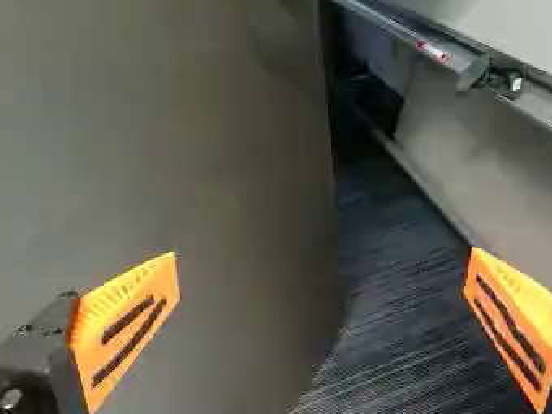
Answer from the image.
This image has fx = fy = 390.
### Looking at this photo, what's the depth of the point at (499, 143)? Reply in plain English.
The point at (499, 143) lies at roughly 41.3 in from the camera.

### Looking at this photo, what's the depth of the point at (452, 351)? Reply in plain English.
The point at (452, 351) lies at roughly 41.7 in from the camera.

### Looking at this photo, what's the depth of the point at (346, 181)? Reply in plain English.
The point at (346, 181) lies at roughly 65.8 in from the camera.

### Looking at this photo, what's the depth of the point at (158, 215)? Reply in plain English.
The point at (158, 215) lies at roughly 20.2 in from the camera.

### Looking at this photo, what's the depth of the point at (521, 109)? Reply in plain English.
The point at (521, 109) lies at roughly 28.9 in from the camera.

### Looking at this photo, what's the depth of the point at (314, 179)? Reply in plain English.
The point at (314, 179) lies at roughly 30.2 in from the camera.

